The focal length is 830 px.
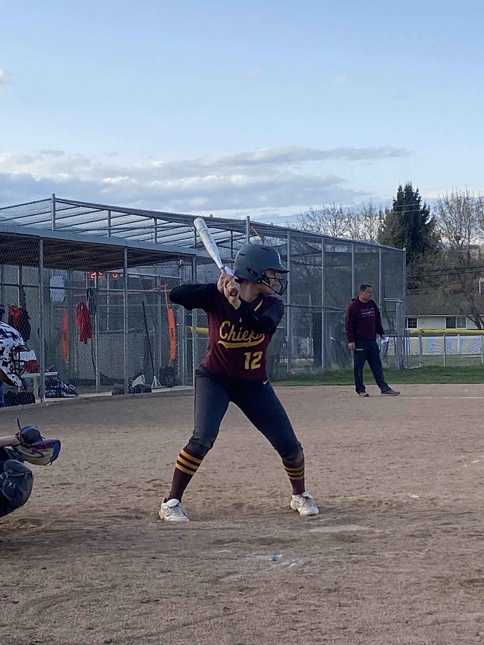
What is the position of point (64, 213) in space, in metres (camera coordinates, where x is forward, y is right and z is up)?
(21.03, -4.49, 2.77)

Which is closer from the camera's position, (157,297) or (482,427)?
(482,427)

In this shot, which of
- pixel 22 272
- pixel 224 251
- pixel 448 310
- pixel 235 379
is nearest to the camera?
pixel 235 379

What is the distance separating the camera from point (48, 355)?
19.6 metres

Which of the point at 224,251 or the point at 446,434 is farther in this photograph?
the point at 224,251

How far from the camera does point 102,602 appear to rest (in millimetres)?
3797

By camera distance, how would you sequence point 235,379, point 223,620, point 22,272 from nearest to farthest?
1. point 223,620
2. point 235,379
3. point 22,272

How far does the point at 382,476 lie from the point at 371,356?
8345 millimetres

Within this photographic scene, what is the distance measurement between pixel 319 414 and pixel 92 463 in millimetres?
5227

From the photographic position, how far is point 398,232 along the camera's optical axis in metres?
65.2

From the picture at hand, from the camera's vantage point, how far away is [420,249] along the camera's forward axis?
217 ft

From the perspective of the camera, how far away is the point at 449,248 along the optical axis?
5978 cm

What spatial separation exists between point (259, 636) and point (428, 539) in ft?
6.24

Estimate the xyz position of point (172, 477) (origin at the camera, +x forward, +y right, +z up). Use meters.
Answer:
(7.12, -0.59, -1.33)

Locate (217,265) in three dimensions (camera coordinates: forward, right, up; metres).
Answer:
(5.70, -0.17, 0.39)

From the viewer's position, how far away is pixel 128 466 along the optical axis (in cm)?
794

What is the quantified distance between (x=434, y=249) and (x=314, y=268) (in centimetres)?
3939

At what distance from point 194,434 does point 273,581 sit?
1569 mm

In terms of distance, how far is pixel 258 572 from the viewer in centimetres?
427

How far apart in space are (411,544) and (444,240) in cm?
5716

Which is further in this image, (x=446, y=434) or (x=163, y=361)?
(x=163, y=361)

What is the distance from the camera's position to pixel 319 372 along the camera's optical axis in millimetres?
24203

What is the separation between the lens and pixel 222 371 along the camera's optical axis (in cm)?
554
